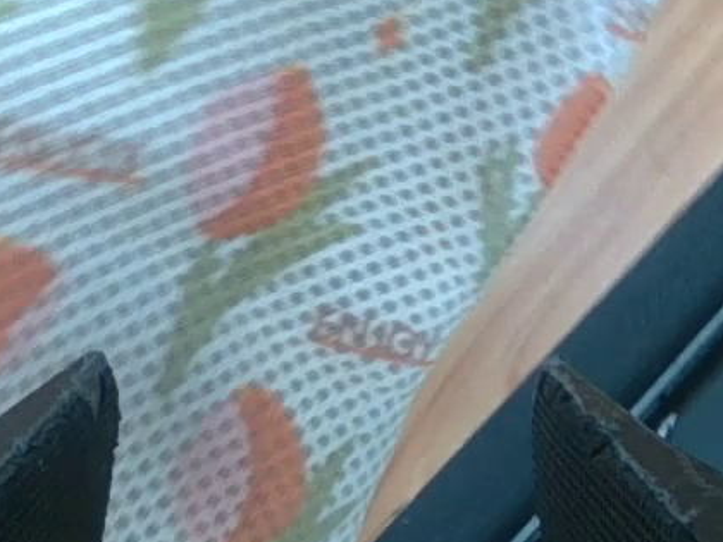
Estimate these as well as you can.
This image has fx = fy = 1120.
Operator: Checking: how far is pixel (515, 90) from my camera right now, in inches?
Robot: about 7.3 in
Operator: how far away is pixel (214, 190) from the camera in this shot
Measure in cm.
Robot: about 16.7 cm
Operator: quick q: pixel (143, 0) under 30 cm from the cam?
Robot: yes
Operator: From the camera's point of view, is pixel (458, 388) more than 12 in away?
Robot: no
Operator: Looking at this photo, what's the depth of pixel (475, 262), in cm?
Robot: about 18.4 cm
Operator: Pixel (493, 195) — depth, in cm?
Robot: about 18.5 cm
